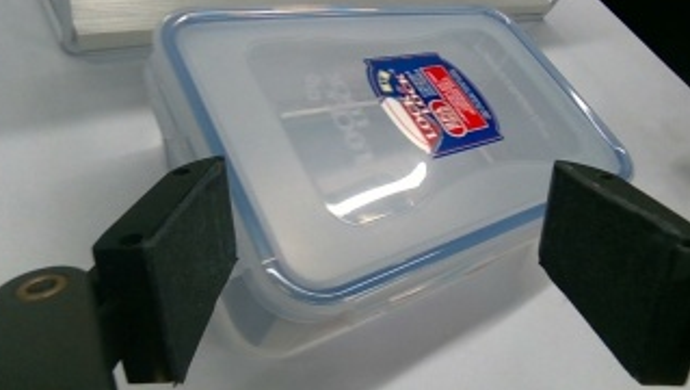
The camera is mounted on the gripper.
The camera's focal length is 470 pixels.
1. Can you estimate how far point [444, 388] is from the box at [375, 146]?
~10.9 cm
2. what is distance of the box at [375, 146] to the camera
16.5 cm.
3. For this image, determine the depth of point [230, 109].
Approximately 15.4 cm.
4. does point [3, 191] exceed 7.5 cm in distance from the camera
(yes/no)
yes
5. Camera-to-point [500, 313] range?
That's 22.9 cm.
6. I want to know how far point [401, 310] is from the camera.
It's roughly 20.9 cm from the lens.
